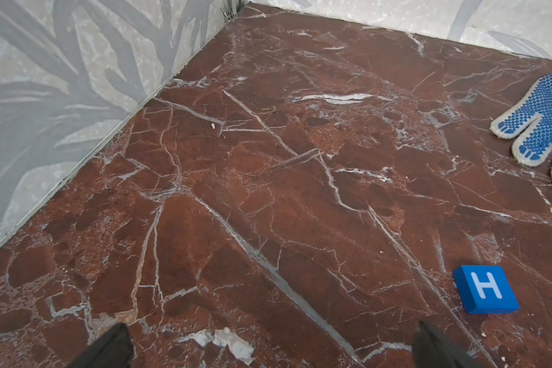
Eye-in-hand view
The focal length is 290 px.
How far from the camera would you say the blue cube at (484, 288) is (mm)? -> 210
how wide the blue cube at (484, 288) is (mm)? -> 35
